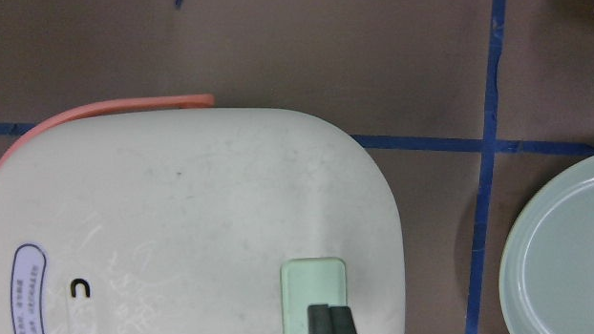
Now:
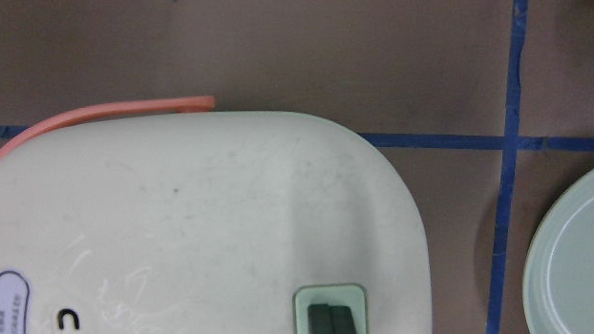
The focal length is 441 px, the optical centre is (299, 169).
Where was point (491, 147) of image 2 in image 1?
[470, 149]
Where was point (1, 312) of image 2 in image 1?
[19, 281]
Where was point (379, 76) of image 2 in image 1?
[367, 82]
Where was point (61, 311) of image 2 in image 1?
[74, 281]
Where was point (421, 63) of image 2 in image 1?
[406, 70]
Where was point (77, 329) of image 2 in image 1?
[88, 297]
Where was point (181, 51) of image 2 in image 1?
[183, 55]
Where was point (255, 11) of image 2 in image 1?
[252, 20]
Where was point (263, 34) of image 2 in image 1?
[259, 41]
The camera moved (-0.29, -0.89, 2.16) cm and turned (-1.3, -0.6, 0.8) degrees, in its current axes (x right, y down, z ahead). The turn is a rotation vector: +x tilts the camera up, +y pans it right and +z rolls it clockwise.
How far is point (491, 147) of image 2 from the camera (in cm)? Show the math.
Match in image 1: (470, 149)
Lens distortion: small
Corrected for the turn = (470, 149) rotated by (1.3, 0.6, -0.8) degrees = (475, 136)
Disparity in x = 475 − 491 = -16 px
Pixels from centre = 475 − 299 = 176 px
Depth = (focal length × move right − pixels from centre × move ahead) / disparity = (441 × (-0.29) − 176 × 2.16) / (-16) = (-127.89 − 380.16) / (-16) = -508.05 / (-16) = 31.8 cm
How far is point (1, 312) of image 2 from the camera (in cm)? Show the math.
Match in image 1: (19, 281)
Lens distortion: small
Corrected for the turn = (19, 281) rotated by (1.3, 0.6, -0.8) degrees = (28, 274)
Disparity in y = 274 − 312 = -38 px
Pixels from centre = 274 − 169 = 105 px
Depth = (focal length × move down − pixels from centre × move ahead) / disparity = (441 × (-0.89) − 105 × 2.16) / (-38) = (-392.49 − 226.8) / (-38) = -619.29 / (-38) = 16.3 cm
